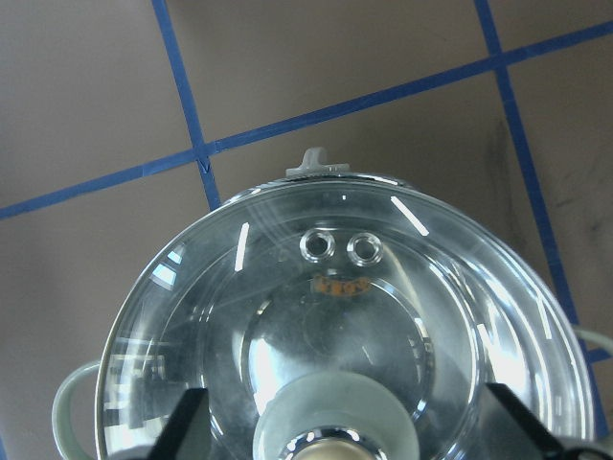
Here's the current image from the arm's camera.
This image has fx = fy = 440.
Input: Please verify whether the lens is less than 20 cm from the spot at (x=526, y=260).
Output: no
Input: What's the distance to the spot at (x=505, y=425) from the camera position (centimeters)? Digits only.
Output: 12.7
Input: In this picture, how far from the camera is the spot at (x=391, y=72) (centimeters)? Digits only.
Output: 34.3
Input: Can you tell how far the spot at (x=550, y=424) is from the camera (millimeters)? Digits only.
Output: 217
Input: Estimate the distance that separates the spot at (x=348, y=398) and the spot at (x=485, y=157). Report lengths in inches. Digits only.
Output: 9.3
